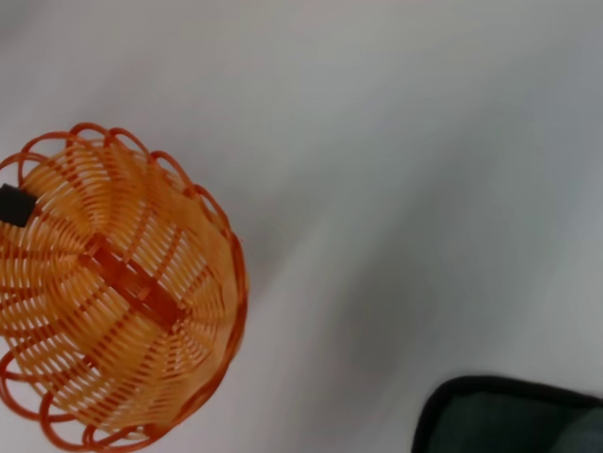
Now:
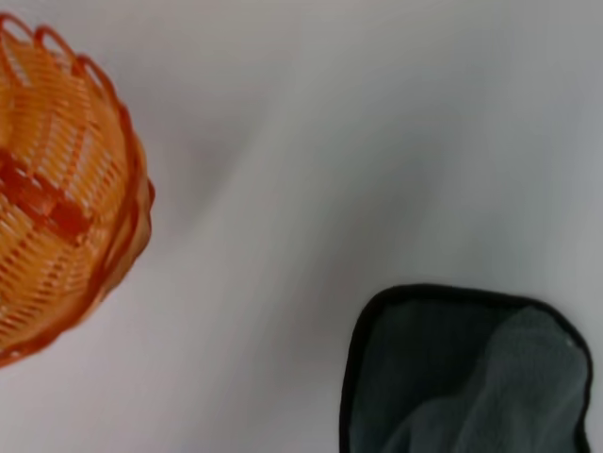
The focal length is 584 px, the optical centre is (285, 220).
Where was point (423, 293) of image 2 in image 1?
[491, 386]
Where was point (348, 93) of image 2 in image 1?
[418, 185]
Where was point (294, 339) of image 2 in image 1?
[360, 423]
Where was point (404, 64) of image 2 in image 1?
[474, 160]
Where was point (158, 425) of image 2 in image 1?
out of view
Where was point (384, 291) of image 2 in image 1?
[450, 381]
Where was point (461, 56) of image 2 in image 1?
[530, 154]
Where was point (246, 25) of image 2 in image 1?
[321, 116]
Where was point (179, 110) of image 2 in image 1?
[255, 193]
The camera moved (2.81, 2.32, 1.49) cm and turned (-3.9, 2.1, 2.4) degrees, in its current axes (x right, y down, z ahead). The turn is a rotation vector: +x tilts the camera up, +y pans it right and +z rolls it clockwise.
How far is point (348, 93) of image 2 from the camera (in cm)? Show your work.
In image 1: (418, 185)
Lens distortion: small
Corrected for the turn = (418, 185) rotated by (3.9, -2.1, -2.4) degrees = (394, 140)
Parallax in y = 140 - 93 = 47 px
Pixels from centre = 140 - 220 = -80 px
Depth = (focal length * move down - pixels from centre * move ahead) / parallax = (584 * 2.32 - (-80) * 1.49) / 47 = (1354.88 - (-119.2)) / 47 = 1474.08 / 47 = 31.4 cm
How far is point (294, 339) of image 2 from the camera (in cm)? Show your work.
In image 1: (360, 423)
Lens distortion: small
Corrected for the turn = (360, 423) rotated by (3.9, -2.1, -2.4) degrees = (344, 376)
Parallax in x = 344 - 294 = 50 px
Pixels from centre = 344 - 285 = 59 px
Depth = (focal length * move right - pixels from centre * move ahead) / parallax = (584 * 2.81 - 59 * 1.49) / 50 = (1641.04 - 87.91) / 50 = 1553.13 / 50 = 31.1 cm
